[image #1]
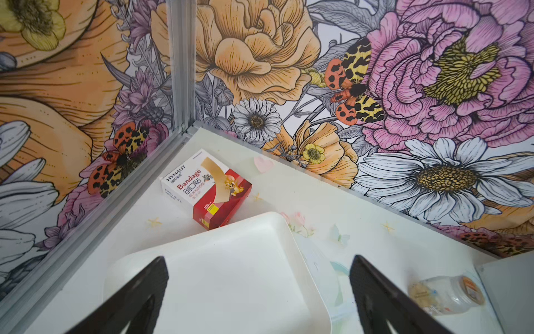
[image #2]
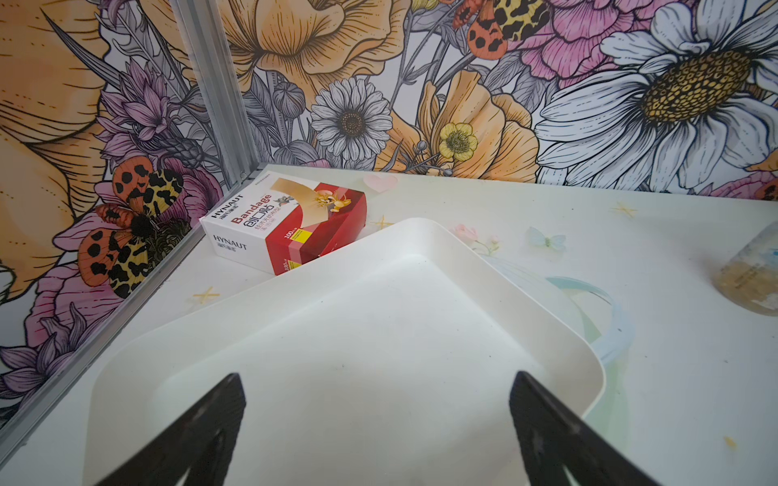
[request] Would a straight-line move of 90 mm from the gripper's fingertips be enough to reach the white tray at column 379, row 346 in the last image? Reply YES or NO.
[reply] NO
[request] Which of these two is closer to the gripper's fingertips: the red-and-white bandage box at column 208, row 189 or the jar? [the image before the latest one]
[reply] red-and-white bandage box
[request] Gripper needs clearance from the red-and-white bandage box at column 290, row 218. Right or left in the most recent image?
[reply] right
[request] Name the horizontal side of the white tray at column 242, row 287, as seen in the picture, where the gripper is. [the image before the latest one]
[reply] right
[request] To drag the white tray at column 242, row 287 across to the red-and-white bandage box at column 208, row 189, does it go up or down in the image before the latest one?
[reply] up
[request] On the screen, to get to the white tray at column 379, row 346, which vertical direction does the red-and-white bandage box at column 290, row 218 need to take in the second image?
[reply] down
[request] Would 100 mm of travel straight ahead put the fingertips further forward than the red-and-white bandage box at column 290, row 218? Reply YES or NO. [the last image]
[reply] NO
